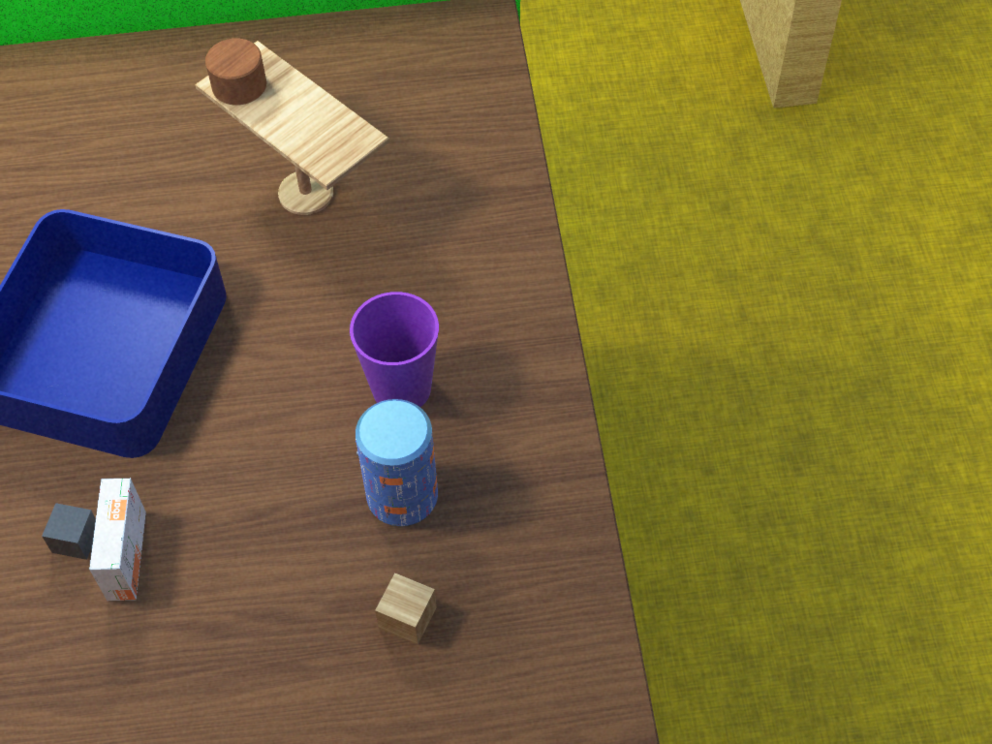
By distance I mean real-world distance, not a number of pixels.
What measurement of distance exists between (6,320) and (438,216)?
17.51 inches

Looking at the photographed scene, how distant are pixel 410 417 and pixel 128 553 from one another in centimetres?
27.6

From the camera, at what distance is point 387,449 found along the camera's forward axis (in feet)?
4.17

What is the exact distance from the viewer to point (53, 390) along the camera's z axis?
144.9 cm

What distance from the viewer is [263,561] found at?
1.35 m

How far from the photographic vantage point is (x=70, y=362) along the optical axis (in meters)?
1.47

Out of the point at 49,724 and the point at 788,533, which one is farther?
the point at 788,533

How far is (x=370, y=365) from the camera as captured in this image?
4.443 feet

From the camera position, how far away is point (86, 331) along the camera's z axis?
1.49 m

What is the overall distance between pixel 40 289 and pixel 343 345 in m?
0.32

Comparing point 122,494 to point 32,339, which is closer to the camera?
point 122,494

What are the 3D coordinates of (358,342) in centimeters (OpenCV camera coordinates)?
(-12.7, -2.7, 138.3)

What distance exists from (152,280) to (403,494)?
0.39 metres

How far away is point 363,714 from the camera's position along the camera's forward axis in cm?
127.2

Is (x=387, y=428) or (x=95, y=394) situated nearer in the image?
(x=387, y=428)

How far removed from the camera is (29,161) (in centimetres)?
161.1

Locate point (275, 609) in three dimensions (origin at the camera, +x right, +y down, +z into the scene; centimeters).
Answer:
(-19.5, 21.1, 132.5)
